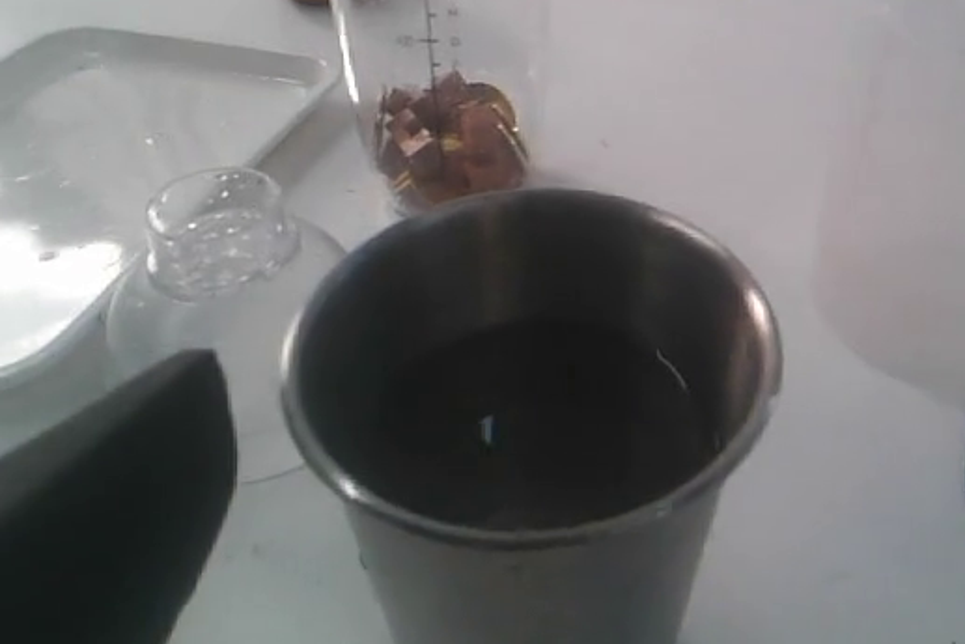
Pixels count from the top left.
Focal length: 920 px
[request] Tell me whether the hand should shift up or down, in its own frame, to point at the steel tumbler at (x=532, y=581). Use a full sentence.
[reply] To aim directly at the steel tumbler at (x=532, y=581), the end effector must shift, in its own frame, down.
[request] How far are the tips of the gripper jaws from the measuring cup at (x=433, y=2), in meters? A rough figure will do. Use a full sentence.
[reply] Measured from the fingertips, the measuring cup at (x=433, y=2) is 0.25 m away.
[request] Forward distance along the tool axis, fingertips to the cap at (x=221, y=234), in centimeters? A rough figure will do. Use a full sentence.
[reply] Along the tool axis, the cap at (x=221, y=234) sits beyond the tool tip by 18 cm.
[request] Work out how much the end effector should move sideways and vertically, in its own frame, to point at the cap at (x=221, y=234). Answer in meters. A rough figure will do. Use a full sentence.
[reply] To line the gripper up with the cap at (x=221, y=234) in its own frame, it should move 0.12 m left and 0.04 m down.
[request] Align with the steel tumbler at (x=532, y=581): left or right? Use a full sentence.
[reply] The lateral correction needed for the steel tumbler at (x=532, y=581) is to the left.
